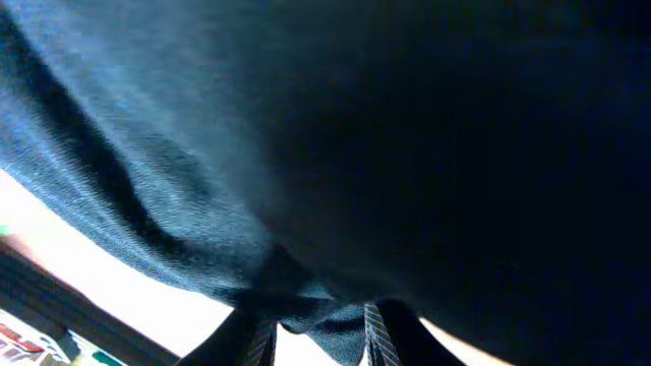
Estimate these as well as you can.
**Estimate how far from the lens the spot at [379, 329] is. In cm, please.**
7.8 cm

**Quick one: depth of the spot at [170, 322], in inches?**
7.7 in

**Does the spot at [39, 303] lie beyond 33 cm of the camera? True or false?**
false

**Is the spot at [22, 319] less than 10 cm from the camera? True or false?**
false

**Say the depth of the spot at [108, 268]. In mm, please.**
181 mm

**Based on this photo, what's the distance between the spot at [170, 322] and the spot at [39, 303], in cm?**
12.0 cm

